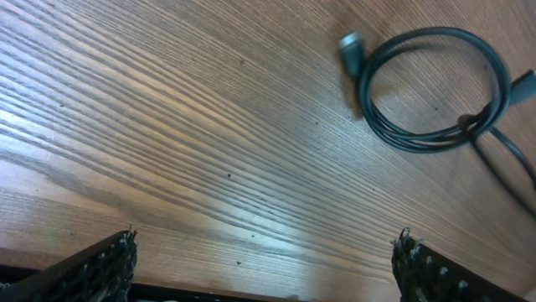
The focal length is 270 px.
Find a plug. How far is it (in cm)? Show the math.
Position in the image: (350, 43)
Endpoints: (348, 33), (356, 80)
Span in the image = sqrt((356 - 348)**2 + (80 - 33)**2) = 48 px
True span ~ 4.4 cm
Distance = focal length * true span / span in the image = 270 * 4.4 / 48 = 24.8 cm
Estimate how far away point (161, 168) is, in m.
0.25
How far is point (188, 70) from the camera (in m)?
0.21
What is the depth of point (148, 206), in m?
0.26
